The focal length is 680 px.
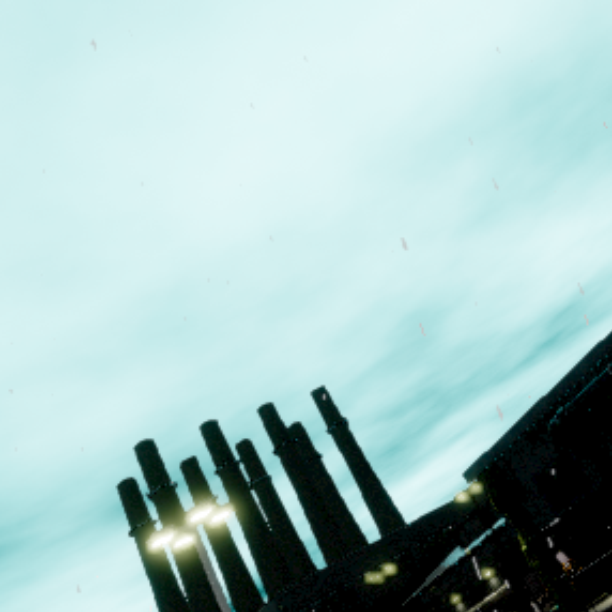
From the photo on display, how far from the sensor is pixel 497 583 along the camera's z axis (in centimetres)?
5942

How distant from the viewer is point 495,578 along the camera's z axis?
195ft

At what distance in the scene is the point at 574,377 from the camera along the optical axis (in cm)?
3710

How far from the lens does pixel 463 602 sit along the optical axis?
63.5 meters

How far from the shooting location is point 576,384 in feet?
123

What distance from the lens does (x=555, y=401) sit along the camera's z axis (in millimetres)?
38533
